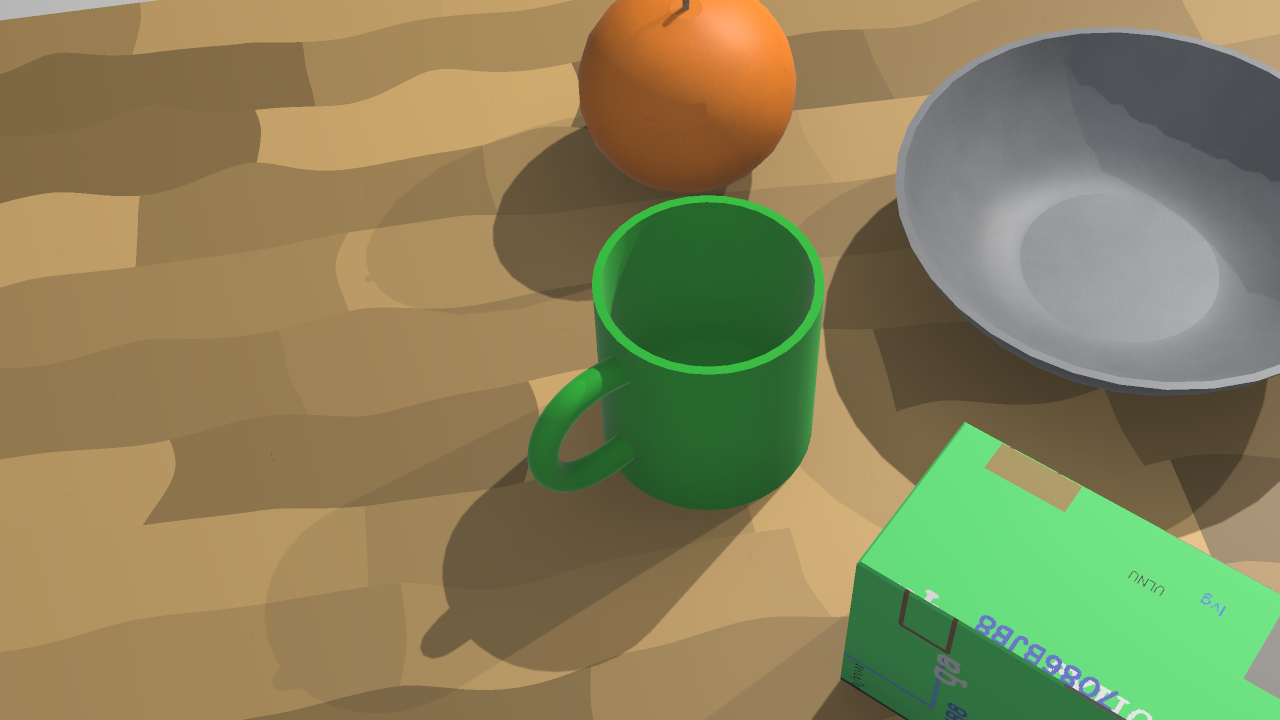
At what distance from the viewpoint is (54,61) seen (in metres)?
0.720

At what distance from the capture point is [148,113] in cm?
70.0

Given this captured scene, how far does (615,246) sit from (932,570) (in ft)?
0.487

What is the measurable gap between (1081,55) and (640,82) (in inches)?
6.83

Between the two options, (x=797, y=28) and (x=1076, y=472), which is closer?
(x=1076, y=472)

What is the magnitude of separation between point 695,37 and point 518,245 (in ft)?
0.344

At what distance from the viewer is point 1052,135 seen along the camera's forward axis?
0.659 meters

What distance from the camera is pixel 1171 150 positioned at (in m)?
0.656

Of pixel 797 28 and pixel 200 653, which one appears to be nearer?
pixel 200 653

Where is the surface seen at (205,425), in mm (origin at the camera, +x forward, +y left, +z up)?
(606, 152, -23)

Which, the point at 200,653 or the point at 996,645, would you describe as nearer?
the point at 996,645

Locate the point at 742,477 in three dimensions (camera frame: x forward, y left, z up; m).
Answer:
(0.566, -0.034, -0.038)

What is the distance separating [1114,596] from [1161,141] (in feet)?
0.807

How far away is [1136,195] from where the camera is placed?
653mm

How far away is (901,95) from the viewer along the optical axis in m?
0.694

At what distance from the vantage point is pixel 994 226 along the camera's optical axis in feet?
2.112

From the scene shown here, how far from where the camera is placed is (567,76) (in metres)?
0.706
